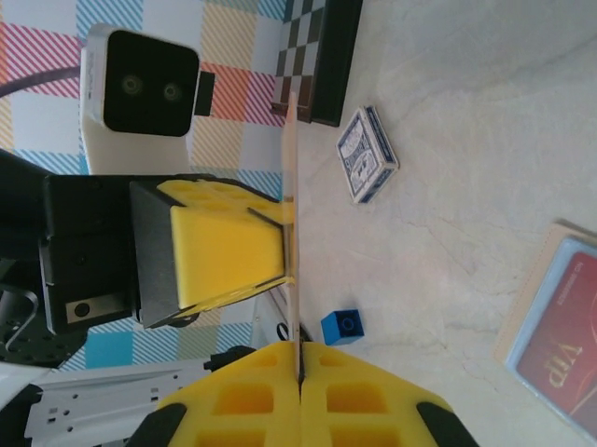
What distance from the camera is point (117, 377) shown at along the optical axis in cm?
42.4

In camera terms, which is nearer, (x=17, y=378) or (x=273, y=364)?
(x=273, y=364)

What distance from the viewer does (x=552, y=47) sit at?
0.742 ft

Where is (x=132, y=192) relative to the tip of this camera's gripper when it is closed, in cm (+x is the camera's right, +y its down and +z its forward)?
(-6.4, -4.8, 4.9)

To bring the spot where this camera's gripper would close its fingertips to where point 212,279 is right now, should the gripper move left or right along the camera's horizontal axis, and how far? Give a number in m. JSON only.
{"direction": "left", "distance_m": 0.028}

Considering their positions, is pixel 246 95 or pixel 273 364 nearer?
pixel 273 364

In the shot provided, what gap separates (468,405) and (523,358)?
0.242 ft

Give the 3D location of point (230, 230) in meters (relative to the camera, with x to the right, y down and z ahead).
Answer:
(-0.020, 0.002, 0.118)

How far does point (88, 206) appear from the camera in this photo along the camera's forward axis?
0.148 metres

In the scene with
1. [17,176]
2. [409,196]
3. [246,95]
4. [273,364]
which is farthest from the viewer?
[246,95]

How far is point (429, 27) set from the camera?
32.8 cm

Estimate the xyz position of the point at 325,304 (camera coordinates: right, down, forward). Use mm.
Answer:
(42, 109, 502)

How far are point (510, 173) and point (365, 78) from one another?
0.758ft

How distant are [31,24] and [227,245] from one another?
58.4 centimetres

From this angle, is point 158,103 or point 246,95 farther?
point 246,95

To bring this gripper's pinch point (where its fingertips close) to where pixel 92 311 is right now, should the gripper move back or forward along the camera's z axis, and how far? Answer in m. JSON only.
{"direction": "forward", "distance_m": 0.064}

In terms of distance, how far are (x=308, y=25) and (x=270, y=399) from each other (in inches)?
20.12

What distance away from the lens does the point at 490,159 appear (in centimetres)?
26.7

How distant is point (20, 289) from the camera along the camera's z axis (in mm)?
221

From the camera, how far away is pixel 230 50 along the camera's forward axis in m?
0.603

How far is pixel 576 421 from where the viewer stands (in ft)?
0.654

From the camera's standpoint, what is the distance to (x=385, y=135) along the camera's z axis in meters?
0.383

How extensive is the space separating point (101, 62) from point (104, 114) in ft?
0.067

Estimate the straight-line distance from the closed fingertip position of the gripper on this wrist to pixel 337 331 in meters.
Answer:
0.332

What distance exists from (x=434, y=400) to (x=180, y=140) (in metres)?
0.161

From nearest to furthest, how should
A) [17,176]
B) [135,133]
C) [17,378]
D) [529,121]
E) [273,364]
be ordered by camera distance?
1. [273,364]
2. [135,133]
3. [17,176]
4. [529,121]
5. [17,378]

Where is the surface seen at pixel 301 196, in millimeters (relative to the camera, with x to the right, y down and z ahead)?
(12, -46, 593)
